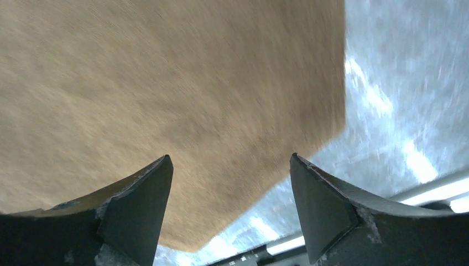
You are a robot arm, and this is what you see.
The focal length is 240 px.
The cloth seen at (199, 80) is located 7 cm from the end effector's fingertips.
